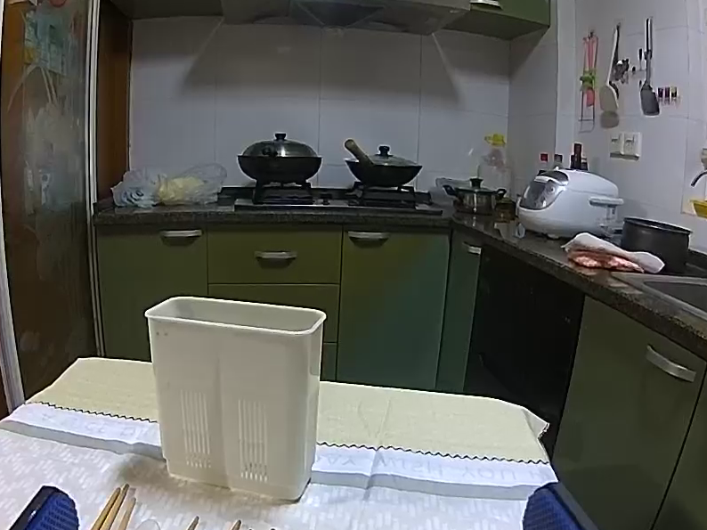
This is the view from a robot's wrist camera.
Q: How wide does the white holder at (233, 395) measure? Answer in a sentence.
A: The real width of the white holder at (233, 395) is roughly 14.2 cm.
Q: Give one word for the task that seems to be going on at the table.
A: Organizing
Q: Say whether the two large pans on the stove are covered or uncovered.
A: Both pans on the stove are covered with lids.
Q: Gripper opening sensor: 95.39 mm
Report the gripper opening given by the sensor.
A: 95.39 mm
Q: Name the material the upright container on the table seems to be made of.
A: White plastic
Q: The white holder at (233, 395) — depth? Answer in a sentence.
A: The camera depth at the white holder at (233, 395) is 44.2 cm.
